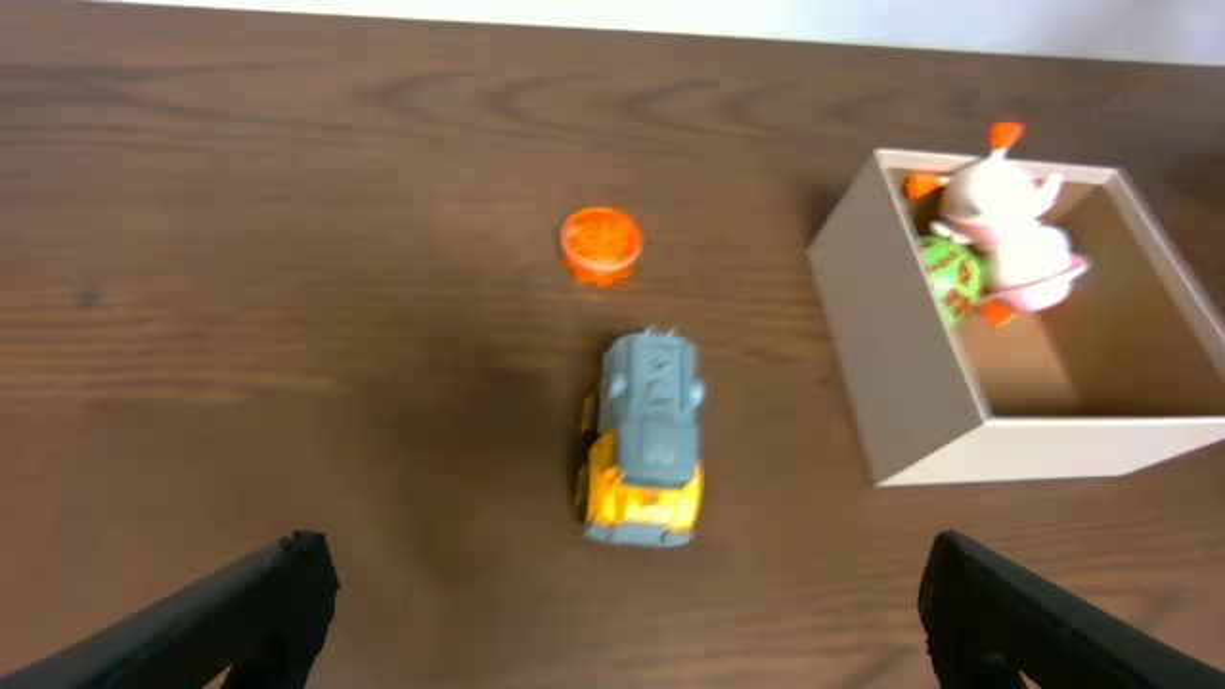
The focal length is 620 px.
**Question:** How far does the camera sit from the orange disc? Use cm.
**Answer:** 41.7

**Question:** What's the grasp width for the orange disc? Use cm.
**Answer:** 5.5

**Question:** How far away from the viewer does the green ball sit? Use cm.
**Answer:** 39.5

